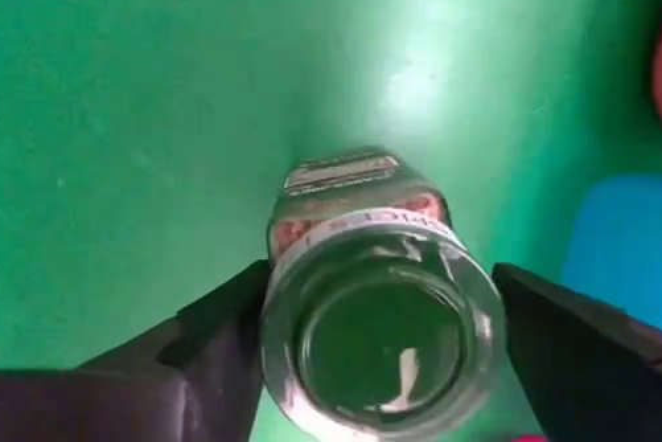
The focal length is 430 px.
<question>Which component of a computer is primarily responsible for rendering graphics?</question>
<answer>The graphics processing unit</answer>
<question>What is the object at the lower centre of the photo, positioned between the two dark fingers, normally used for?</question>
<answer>It is a container normally used for storing small contents such as seasonings.</answer>
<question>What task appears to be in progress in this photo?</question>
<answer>A gripper appears to be grasping a small container on a green surface.</answer>
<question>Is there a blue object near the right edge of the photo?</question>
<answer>Yes, a blue object is partly visible near the right edge.</answer>
